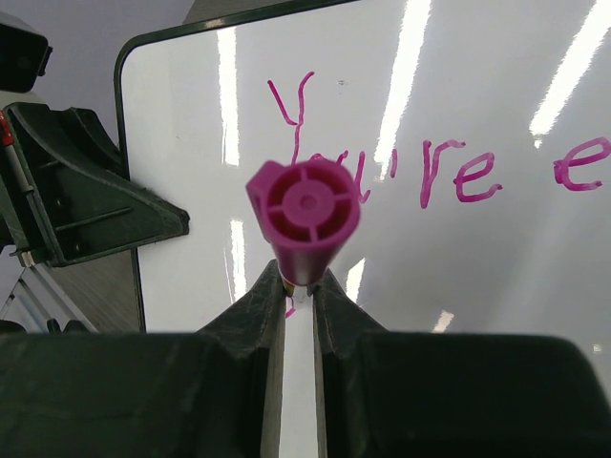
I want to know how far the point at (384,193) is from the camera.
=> 175mm
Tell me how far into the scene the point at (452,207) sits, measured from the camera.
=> 163mm
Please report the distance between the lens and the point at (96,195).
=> 228mm
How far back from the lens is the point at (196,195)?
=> 224mm
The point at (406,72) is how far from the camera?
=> 163mm
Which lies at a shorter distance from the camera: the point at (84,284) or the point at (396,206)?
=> the point at (396,206)
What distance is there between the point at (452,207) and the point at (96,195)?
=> 203mm
